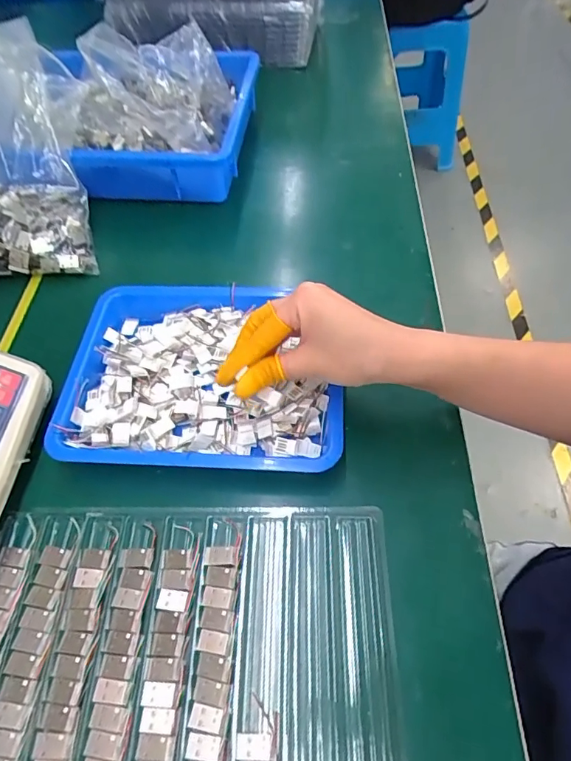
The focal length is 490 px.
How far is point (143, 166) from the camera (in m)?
0.500
